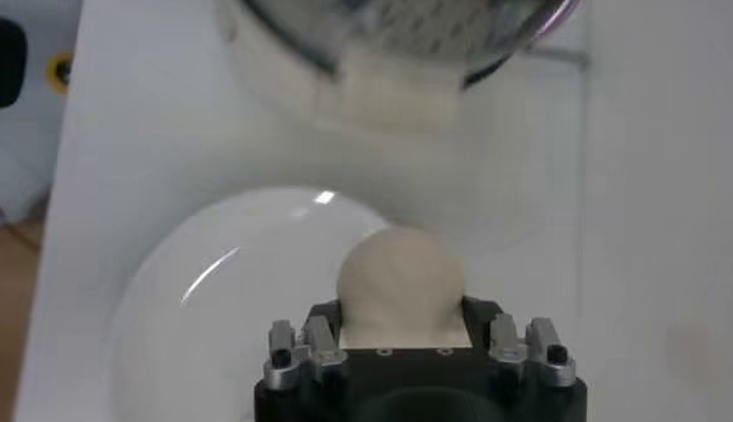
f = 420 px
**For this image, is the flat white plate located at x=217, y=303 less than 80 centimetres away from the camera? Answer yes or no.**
Yes.

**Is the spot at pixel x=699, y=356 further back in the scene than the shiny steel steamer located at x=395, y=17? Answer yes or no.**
Yes.

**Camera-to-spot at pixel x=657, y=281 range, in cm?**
45 centimetres.

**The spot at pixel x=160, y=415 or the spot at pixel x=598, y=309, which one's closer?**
The spot at pixel x=160, y=415.

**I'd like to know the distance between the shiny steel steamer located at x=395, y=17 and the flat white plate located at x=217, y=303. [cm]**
30 centimetres.

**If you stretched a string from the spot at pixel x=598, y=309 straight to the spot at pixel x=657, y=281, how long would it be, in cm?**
9 centimetres.

